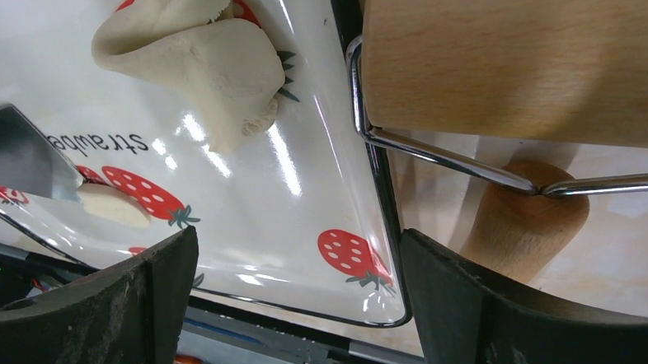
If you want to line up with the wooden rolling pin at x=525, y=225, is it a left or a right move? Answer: right
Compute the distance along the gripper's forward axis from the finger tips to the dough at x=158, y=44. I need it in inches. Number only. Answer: 0.6
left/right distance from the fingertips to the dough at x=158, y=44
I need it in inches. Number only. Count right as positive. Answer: -1.5
